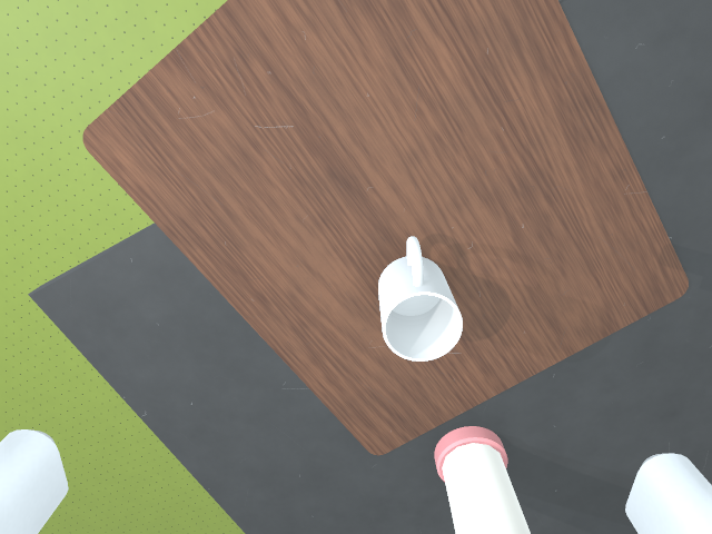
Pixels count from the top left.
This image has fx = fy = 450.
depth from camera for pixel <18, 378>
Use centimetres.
about 143.3 cm
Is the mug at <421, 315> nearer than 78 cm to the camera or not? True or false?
true
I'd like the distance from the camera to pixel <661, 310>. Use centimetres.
about 50.2 cm
